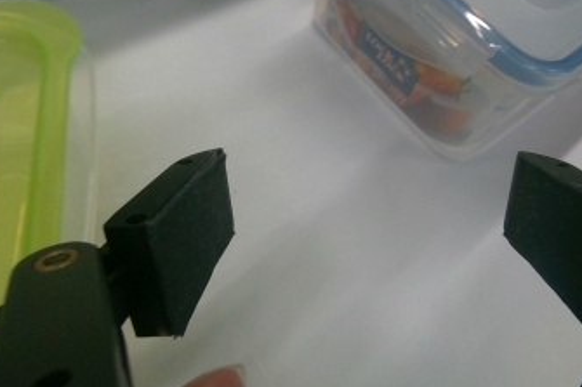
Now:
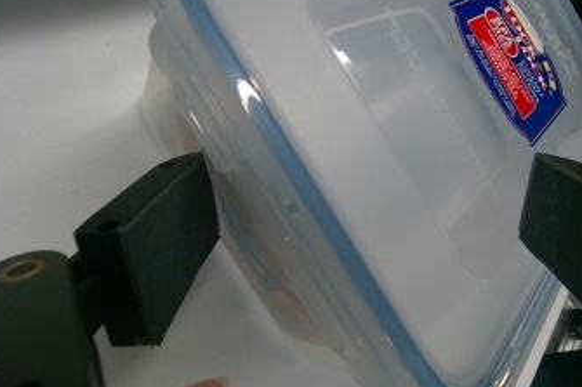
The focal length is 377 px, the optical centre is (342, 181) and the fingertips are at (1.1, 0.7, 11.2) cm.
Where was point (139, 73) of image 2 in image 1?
[309, 7]
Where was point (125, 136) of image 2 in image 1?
[308, 37]
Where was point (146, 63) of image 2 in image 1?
out of view
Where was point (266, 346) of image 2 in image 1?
[415, 151]
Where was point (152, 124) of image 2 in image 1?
[321, 25]
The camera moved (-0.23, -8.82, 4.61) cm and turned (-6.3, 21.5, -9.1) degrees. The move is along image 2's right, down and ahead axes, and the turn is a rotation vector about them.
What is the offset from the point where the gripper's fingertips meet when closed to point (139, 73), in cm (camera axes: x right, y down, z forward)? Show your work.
In image 1: (309, 7)
Lens distortion: small
With the camera's turn undone = (309, 7) rotated by (6.3, -21.5, 9.1) degrees = (186, -84)
Disparity in y = -84 - 73 = -157 px
Pixels from centre = -84 - 181 = -265 px
Depth = (focal length * move down - pixels from centre * move ahead) / disparity = (377 * (-8.82) - (-265) * 4.61) / (-157) = (-3325.14 - (-1221.65)) / (-157) = -2103.49 / (-157) = 13.4 cm
Right of the camera = (x - centre x) * depth / focal length = (139 - 342) * 13.4 / 377 = -7.2 cm
Down from the camera = (y - centre y) * depth / focal length = (73 - 181) * 13.4 / 377 = -3.8 cm
Offset = (right, down, depth) - fingertips = (-7.2, -3.8, 13.4) - (1.1, 0.7, 11.2) = (-8.3, -4.5, 2.2) cm
Would closing now pinch that exact spot? no
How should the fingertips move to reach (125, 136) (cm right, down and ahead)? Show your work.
In image 1: (308, 37)
Lens distortion: small
With the camera's turn undone = (308, 37) rotated by (6.3, -21.5, 9.1) degrees = (179, -48)
Disparity in y = -48 - 136 = -184 px
Pixels from centre = -48 - 181 = -229 px
Depth = (focal length * move down - pixels from centre * move ahead) / disparity = (377 * (-8.82) - (-229) * 4.61) / (-184) = (-3325.14 - (-1055.69)) / (-184) = -2269.45 / (-184) = 12.3 cm
Right of the camera = (x - centre x) * depth / focal length = (125 - 342) * 12.3 / 377 = -7.1 cm
Down from the camera = (y - centre y) * depth / focal length = (136 - 181) * 12.3 / 377 = -1.5 cm
Offset = (right, down, depth) - fingertips = (-7.1, -1.5, 12.3) - (1.1, 0.7, 11.2) = (-8.2, -2.2, 1.1) cm
Would closing now pinch that exact spot? no
